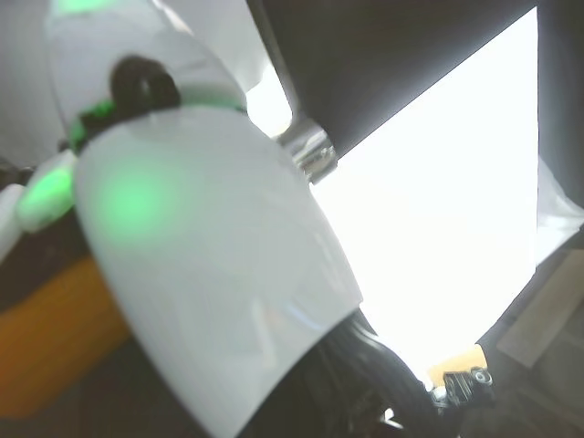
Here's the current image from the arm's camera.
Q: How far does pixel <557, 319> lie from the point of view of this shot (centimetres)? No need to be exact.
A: 167
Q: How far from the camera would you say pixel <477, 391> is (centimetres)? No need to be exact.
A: 30
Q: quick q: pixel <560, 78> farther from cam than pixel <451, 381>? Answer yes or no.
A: Yes
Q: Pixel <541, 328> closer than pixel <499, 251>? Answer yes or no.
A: No
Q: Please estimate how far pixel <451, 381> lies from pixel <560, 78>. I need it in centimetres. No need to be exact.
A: 46
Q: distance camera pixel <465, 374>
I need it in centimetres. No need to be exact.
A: 32
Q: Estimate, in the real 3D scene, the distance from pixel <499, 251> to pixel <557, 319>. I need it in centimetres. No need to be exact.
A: 162
